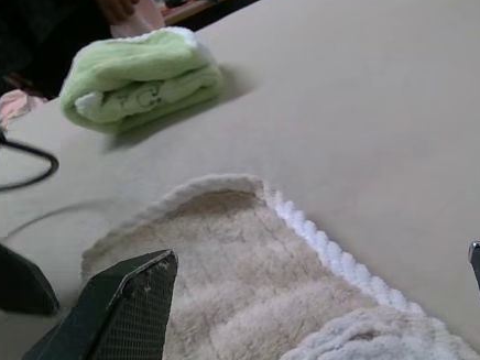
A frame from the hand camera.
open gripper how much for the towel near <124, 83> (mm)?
84
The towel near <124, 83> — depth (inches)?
15.1
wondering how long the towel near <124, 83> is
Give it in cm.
13.9
